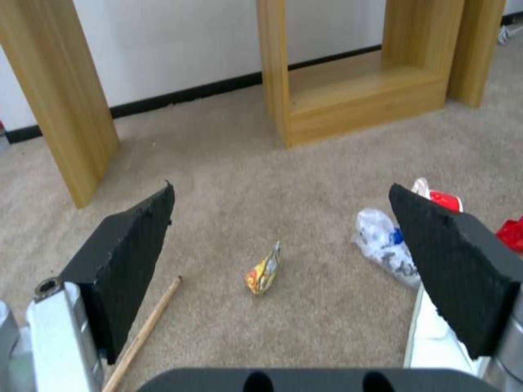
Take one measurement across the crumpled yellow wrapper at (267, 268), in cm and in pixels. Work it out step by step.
Actual size: about 3.9 cm
Opposite edges: (260, 262), (275, 276)
Size in the image = sqrt((275 - 260)^2 + (276 - 262)^2) = 21 px
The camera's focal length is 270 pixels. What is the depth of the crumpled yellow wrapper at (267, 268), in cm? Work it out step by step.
Depth = focal length * actual size / size in the image = 270 * 3.9 / 21 = 50.1 cm
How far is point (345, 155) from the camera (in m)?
0.811
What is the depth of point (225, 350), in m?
0.452
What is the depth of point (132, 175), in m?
0.912
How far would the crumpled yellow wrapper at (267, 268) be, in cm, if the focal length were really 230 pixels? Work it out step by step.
Depth = focal length * actual size / size in the image = 230 * 3.9 / 21 = 42.7 cm
